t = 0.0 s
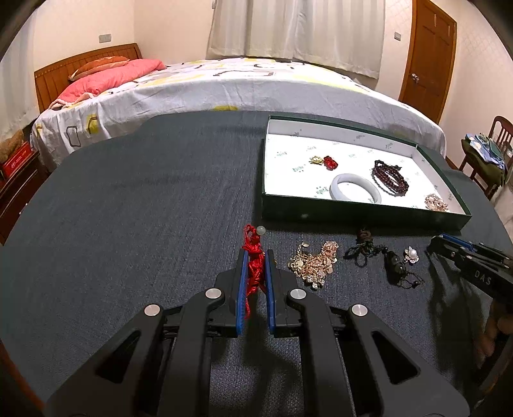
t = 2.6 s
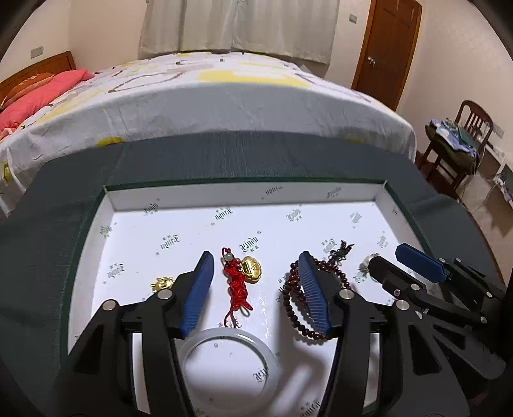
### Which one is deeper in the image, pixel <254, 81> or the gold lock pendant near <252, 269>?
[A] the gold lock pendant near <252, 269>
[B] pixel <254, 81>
[B] pixel <254, 81>

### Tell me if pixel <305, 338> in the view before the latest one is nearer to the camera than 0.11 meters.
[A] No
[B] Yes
[B] Yes

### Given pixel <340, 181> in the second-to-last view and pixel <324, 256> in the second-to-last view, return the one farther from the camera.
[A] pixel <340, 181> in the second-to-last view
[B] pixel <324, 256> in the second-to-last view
[A] pixel <340, 181> in the second-to-last view

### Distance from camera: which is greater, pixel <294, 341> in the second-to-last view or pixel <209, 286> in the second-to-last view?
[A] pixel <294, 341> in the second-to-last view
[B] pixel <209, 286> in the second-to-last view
[B] pixel <209, 286> in the second-to-last view

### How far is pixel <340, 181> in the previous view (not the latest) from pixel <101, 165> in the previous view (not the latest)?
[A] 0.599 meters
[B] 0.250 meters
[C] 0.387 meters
[C] 0.387 meters

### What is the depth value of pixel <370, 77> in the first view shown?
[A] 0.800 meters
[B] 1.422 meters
[B] 1.422 meters

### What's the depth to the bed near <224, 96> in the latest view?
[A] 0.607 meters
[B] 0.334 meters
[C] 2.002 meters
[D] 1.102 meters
[B] 0.334 meters

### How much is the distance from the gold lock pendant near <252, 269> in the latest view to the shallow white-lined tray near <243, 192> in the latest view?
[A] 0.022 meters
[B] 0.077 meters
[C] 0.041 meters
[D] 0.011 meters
[B] 0.077 meters

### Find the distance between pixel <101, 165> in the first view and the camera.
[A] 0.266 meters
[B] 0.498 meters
[A] 0.266 meters

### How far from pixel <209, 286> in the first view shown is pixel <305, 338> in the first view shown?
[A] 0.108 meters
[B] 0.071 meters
[A] 0.108 meters

